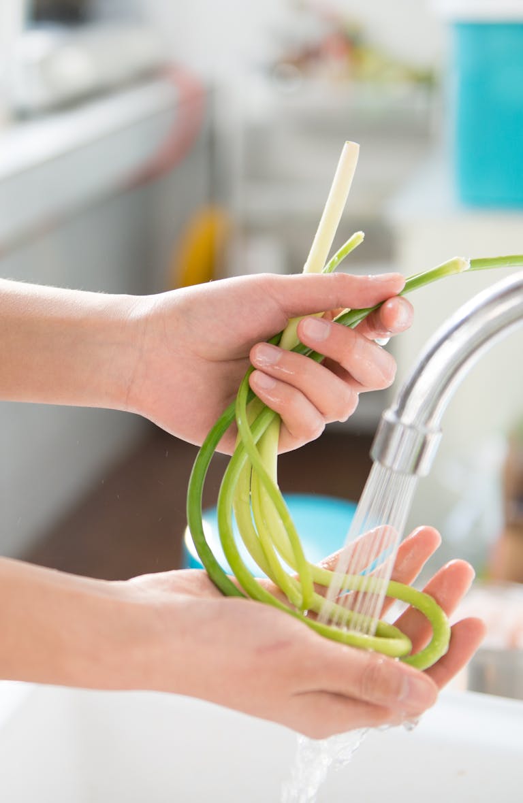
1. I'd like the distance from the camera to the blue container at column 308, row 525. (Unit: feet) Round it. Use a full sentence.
Looking through the camera, the blue container at column 308, row 525 is about 6 ft away.
